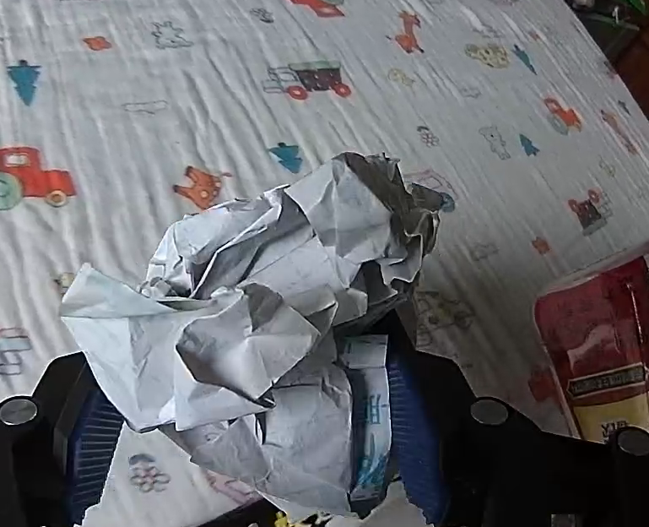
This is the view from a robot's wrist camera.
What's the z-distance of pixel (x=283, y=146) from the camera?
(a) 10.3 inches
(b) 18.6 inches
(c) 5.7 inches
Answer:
(a)
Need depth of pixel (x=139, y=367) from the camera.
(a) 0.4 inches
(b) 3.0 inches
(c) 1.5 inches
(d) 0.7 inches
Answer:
(b)
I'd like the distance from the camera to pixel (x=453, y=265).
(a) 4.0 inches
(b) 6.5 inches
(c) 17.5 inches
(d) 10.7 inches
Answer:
(d)
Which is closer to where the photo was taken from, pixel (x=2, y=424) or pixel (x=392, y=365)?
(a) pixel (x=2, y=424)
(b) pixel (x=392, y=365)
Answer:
(a)
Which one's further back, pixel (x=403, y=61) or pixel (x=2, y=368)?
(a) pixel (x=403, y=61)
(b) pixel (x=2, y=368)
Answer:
(a)
